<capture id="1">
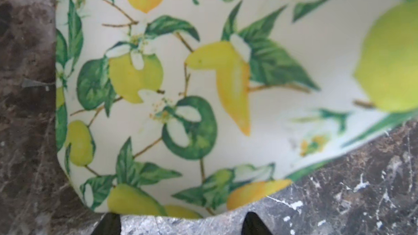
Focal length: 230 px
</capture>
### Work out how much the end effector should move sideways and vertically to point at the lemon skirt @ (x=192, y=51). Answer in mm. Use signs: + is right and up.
[+5, +66]

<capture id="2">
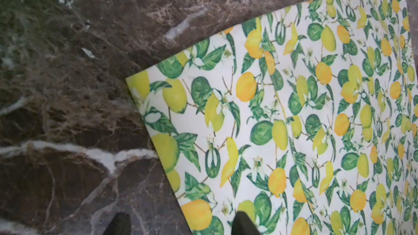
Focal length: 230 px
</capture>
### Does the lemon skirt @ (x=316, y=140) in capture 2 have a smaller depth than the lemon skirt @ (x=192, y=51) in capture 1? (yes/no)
no

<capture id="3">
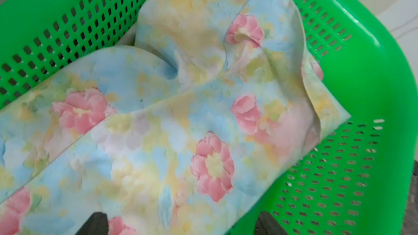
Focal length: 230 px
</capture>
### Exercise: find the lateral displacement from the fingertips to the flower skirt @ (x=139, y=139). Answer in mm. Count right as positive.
-33

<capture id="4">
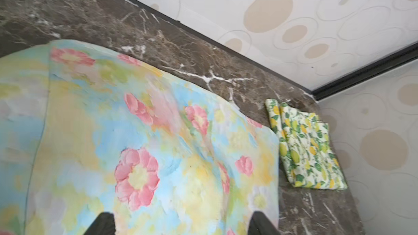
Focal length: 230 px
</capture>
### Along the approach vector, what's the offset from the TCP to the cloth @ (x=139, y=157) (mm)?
113

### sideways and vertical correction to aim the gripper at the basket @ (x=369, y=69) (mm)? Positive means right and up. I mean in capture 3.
[+176, +14]

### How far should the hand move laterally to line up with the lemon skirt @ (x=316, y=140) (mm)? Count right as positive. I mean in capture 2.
+132

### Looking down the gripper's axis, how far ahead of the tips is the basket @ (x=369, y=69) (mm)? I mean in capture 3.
136

